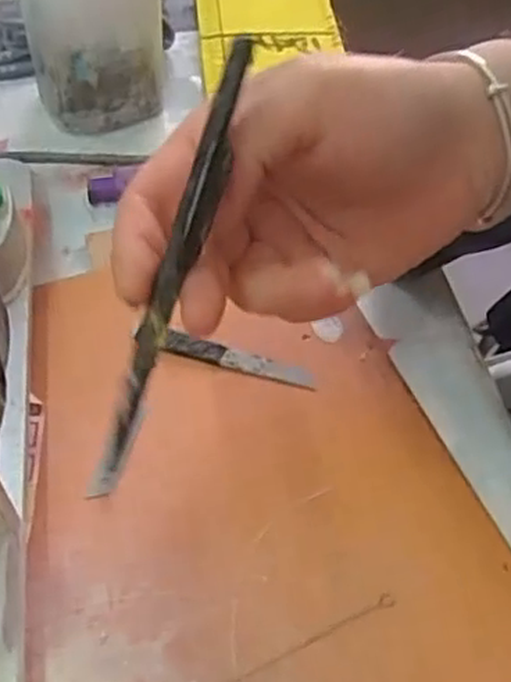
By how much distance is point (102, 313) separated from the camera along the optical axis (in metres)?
0.34

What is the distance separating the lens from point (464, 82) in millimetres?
264

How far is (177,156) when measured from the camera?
0.25 meters

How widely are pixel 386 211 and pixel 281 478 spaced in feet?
0.34

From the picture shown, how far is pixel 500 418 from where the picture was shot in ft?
1.00

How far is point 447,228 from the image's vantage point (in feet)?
0.93

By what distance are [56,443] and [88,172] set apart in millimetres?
158

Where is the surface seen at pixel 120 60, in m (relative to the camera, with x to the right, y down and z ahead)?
(-0.067, -0.139, 0.400)

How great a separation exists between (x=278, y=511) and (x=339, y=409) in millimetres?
51

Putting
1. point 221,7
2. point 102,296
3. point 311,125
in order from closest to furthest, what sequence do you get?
point 311,125 < point 102,296 < point 221,7

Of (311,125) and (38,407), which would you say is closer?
(311,125)

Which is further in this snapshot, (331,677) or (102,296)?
(102,296)

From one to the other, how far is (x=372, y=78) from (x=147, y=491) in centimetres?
15.8

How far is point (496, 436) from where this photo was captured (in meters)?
0.30

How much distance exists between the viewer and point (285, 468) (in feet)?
0.95

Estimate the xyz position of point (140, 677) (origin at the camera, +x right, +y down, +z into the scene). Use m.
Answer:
(-0.036, 0.106, 0.242)

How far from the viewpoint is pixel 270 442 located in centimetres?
29.7

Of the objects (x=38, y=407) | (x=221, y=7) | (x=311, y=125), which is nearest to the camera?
(x=311, y=125)

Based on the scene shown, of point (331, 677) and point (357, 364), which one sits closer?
point (331, 677)

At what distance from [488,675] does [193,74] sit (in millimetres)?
360

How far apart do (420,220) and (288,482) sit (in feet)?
0.34

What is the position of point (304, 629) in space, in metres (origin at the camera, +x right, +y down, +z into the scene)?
(0.016, 0.095, 0.251)

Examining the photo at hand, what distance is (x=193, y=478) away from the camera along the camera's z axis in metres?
0.29
